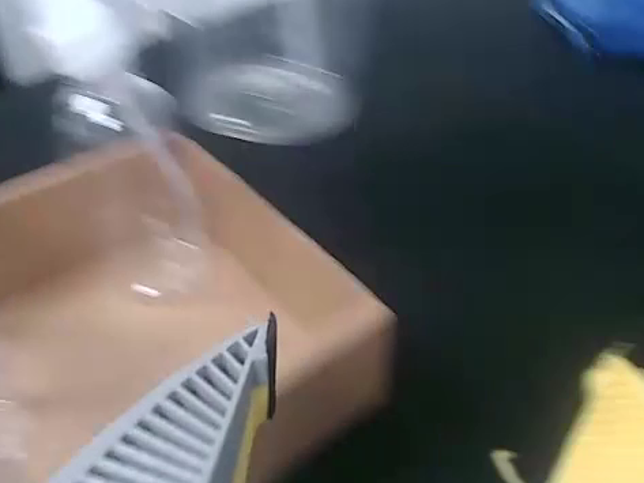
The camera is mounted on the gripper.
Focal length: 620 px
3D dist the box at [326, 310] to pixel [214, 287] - 7.2 cm
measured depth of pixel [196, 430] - 9.6 cm
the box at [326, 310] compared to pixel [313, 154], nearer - The box at [326, 310]
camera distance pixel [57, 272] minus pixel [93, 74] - 5.9 cm
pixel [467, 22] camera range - 49.7 cm
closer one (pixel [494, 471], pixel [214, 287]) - Pixel [494, 471]
